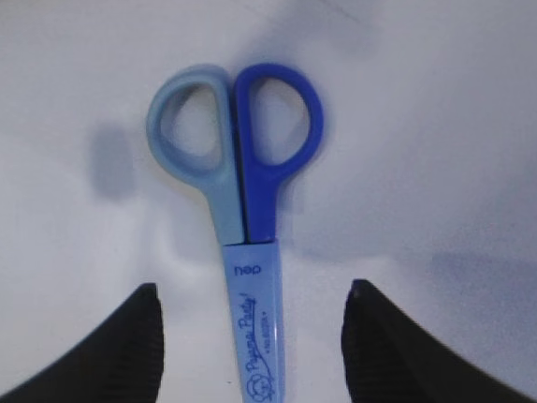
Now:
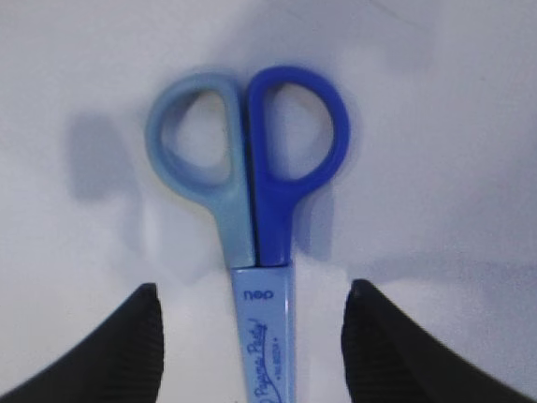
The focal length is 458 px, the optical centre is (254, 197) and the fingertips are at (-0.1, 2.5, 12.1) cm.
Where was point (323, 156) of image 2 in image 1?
[301, 142]
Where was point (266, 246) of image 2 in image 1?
[253, 224]
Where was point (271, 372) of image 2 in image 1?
[261, 346]
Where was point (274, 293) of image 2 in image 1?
[262, 268]
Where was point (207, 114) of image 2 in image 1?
[200, 109]
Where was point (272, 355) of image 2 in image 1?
[261, 329]
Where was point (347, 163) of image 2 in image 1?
[322, 149]
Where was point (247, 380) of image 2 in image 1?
[239, 355]
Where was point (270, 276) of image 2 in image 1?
[258, 252]
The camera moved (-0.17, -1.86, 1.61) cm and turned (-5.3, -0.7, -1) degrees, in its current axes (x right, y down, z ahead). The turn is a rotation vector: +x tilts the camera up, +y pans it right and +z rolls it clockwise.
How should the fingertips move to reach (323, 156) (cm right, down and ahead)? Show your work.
Match in image 1: (301, 142)
Lens distortion: small
Corrected for the turn = (301, 142) rotated by (5.3, 0.7, 1) degrees = (309, 99)
Parallax in y = 99 - 156 = -57 px
Pixels from centre = 99 - 197 = -98 px
Depth = (focal length · move down - pixels from centre · move ahead) / parallax = (458 · (-1.86) - (-98) · 1.61) / (-57) = (-851.88 - (-157.78)) / (-57) = -694.1 / (-57) = 12.2 cm
Right of the camera = (x - centre x) · depth / focal length = (323 - 254) · 12.2 / 458 = 1.8 cm
Down from the camera = (y - centre y) · depth / focal length = (156 - 197) · 12.2 / 458 = -1.1 cm
Offset = (right, down, depth) - fingertips = (1.8, -1.1, 12.2) - (-0.1, 2.5, 12.1) = (1.9, -3.6, 0.1) cm
Would the fingertips close on that exact spot? no
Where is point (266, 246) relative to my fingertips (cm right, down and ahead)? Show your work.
Match in image 1: (253, 224)
Lens distortion: small
Corrected for the turn = (253, 224) rotated by (5.3, 0.7, 1) degrees = (258, 182)
Parallax in y = 182 - 246 = -64 px
Pixels from centre = 182 - 197 = -15 px
Depth = (focal length · move down - pixels from centre · move ahead) / parallax = (458 · (-1.86) - (-15) · 1.61) / (-64) = (-851.88 - (-24.15)) / (-64) = -827.73 / (-64) = 12.9 cm
Right of the camera = (x - centre x) · depth / focal length = (266 - 254) · 12.9 / 458 = 0.3 cm
Down from the camera = (y - centre y) · depth / focal length = (246 - 197) · 12.9 / 458 = 1.4 cm
Offset = (right, down, depth) - fingertips = (0.3, 1.4, 12.9) - (-0.1, 2.5, 12.1) = (0.4, -1.1, 0.8) cm
Would the fingertips close on that exact spot? maybe
